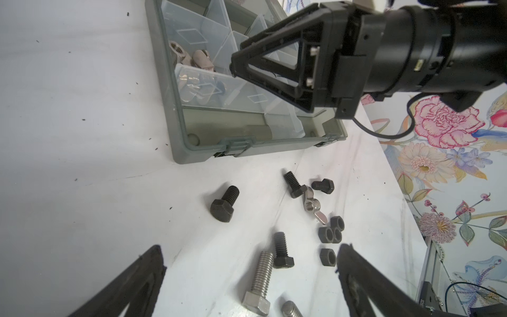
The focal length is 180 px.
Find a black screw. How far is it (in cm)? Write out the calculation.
Pixel: (298, 189)
Endpoints: (291, 171), (300, 195)
Apparent size = √((300 − 291)² + (195 − 171)²) = 26 px
Actual size ≈ 3.4 cm
Depth = focal length × actual size / apparent size = 180 × 3.4 / 26 = 23.5 cm
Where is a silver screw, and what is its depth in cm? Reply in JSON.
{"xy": [256, 303], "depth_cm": 15.5}
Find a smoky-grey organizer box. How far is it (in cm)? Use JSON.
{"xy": [224, 117], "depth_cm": 23.0}
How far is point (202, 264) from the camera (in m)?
0.160
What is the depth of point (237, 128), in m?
0.237
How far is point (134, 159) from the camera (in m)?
0.156
